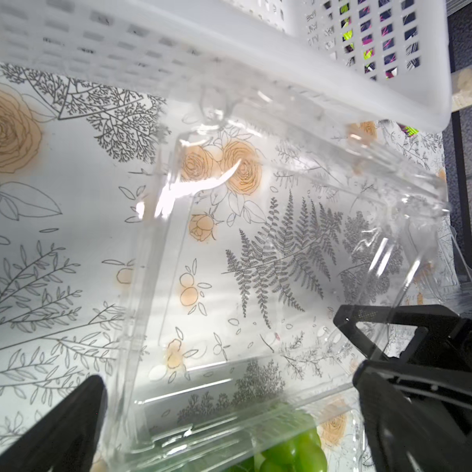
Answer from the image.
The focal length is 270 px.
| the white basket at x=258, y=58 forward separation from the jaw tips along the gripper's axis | 0.03 m |
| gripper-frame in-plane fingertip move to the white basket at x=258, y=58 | right by 0.01 m; up by 0.10 m |
